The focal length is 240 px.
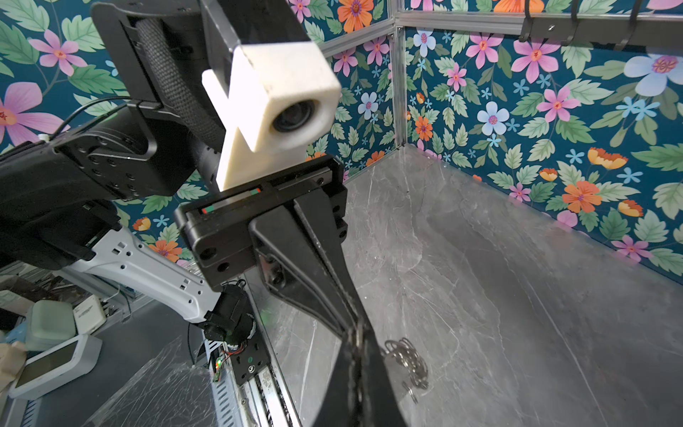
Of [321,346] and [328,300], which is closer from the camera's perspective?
[328,300]

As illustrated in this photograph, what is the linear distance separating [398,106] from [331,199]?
0.830 metres

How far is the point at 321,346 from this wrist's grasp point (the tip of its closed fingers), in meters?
0.477

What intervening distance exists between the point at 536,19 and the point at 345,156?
0.611 m

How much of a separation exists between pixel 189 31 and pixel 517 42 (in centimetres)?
64.2

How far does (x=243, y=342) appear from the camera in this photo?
1.702ft

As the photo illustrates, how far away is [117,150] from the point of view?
0.567 feet

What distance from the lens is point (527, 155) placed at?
627 mm

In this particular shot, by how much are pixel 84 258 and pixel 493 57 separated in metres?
0.839

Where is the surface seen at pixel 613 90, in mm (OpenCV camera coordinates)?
(471, -201, 441)

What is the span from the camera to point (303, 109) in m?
0.090

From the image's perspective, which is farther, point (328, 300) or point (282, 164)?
point (282, 164)

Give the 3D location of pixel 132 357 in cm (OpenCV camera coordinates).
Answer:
(-52.1, 32.7, 55.1)

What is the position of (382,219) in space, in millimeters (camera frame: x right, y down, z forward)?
(73, 37, 714)

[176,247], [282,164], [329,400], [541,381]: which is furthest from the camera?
[176,247]

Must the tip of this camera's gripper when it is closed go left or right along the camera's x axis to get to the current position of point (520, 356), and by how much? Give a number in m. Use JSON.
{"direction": "right", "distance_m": 0.299}

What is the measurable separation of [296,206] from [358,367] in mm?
82

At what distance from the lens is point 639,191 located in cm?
47.8

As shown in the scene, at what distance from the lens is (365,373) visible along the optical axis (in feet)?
0.228

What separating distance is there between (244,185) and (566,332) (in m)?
0.604

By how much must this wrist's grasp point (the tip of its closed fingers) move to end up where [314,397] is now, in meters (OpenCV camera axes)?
(-0.010, -0.005, -0.033)

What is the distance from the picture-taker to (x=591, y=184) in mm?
539

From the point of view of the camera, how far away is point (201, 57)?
13.9 cm

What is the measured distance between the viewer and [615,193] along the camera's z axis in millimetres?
511

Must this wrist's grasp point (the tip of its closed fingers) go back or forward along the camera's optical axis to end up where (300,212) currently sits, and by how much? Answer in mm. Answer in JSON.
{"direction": "forward", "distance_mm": 36}

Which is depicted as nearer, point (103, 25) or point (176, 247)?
point (103, 25)

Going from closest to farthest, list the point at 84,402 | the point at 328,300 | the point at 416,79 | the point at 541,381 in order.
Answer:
the point at 328,300
the point at 541,381
the point at 84,402
the point at 416,79
